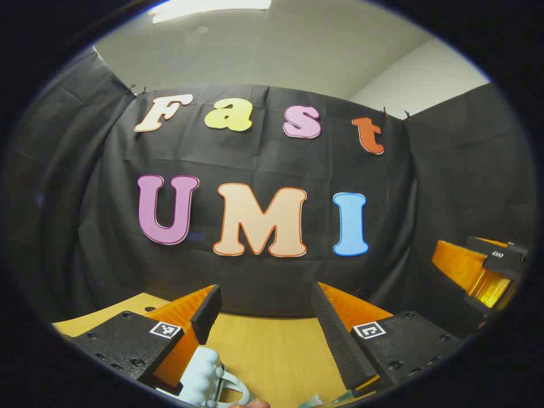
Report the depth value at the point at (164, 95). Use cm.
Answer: 74.3
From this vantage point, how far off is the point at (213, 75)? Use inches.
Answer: 62.5
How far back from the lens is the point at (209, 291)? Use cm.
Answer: 12.3
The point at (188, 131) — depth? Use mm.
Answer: 685
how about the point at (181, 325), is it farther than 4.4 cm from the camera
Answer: yes
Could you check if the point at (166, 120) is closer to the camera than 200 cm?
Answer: yes
